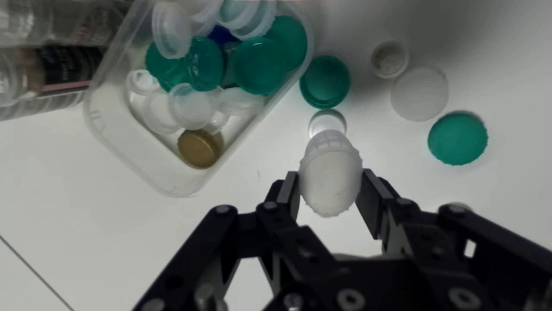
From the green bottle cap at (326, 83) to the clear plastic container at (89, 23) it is 7 in.
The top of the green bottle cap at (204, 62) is 1 in above the tabletop.
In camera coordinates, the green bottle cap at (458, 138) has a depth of 9 in.
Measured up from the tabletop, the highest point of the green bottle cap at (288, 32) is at 1 in.
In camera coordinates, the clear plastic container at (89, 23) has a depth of 8 in.
